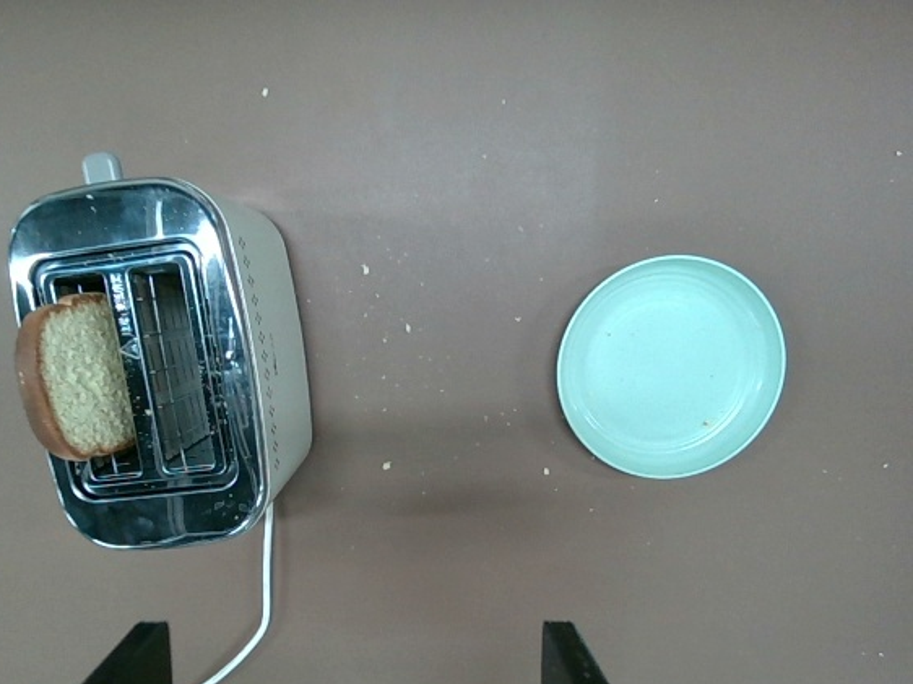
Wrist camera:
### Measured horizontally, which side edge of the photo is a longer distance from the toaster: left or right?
right

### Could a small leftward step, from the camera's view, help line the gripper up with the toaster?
yes

